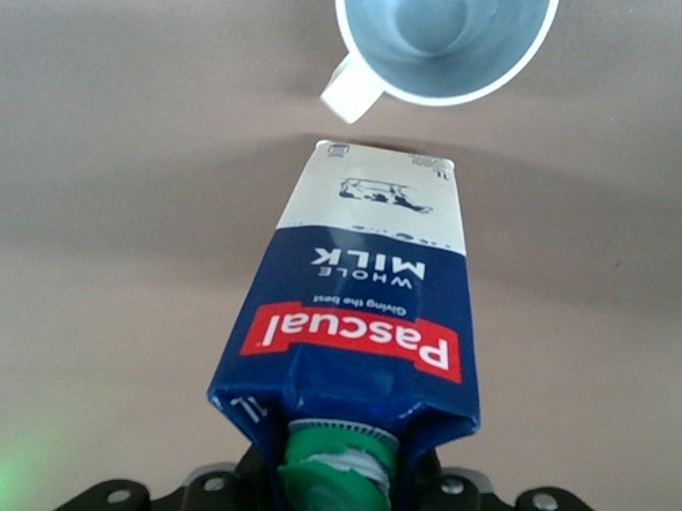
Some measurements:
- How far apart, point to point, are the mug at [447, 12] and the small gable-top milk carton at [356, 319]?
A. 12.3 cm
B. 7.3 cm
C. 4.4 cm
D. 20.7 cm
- D
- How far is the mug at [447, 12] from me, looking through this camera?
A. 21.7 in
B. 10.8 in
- B
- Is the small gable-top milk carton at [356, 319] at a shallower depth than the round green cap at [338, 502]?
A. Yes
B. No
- B
